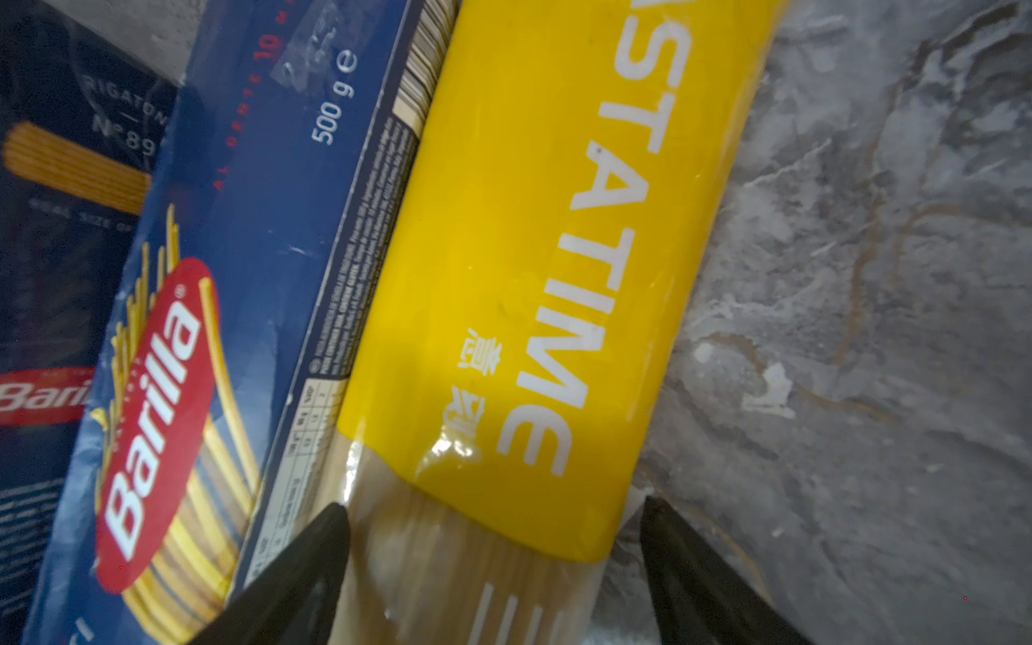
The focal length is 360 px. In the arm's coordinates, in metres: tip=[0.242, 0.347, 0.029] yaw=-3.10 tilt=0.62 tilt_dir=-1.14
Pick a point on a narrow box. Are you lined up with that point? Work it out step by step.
Narrow box: pixel (251, 251)
Where the gripper would land if it went straight down: (486, 521)
Offset right in the picture: about -0.054 m
Offset up in the picture: about 0.065 m
Picture right, in the arm's axes = (cos(yaw), sin(yaw)) = (cos(-3.10), sin(-3.10)) = (-0.999, -0.042)
Picture up, in the arm's axes = (-sin(yaw), cos(yaw)) = (0.042, -0.999)
Move = offset right * picture right + offset up * picture up = -0.054 * (-0.999, -0.042) + 0.065 * (0.042, -0.999) = (0.057, -0.063) m
Target = tip + move = (0.242, 0.347) + (0.057, -0.063) = (0.299, 0.284) m
Distance to move = sqrt(0.057^2 + (-0.063)^2) = 0.085 m
Lined up (within 0.02 m)? 0.085 >= 0.02, so no
